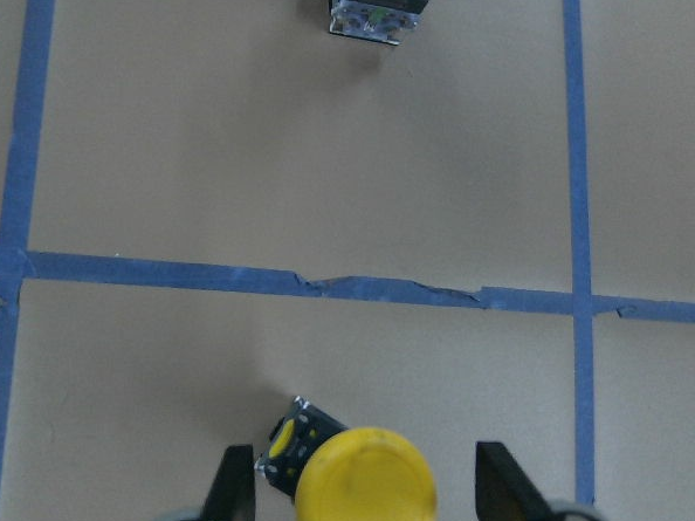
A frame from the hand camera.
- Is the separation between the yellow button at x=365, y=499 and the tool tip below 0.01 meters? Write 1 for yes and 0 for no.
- 0
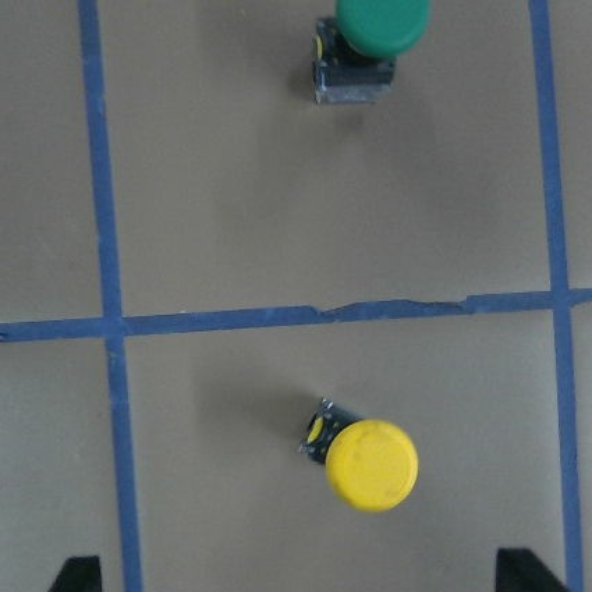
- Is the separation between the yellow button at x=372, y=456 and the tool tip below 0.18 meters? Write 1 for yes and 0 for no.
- 1
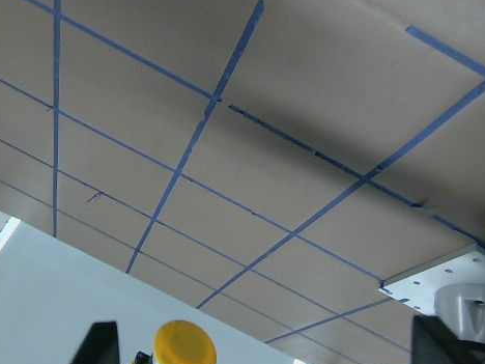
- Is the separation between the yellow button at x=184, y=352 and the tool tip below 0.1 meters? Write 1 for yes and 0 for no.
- 0
